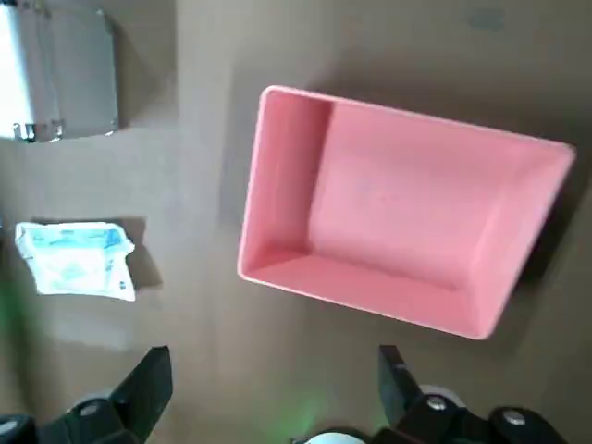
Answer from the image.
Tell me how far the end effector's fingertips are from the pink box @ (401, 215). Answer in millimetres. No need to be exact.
About 382 millimetres from the pink box.
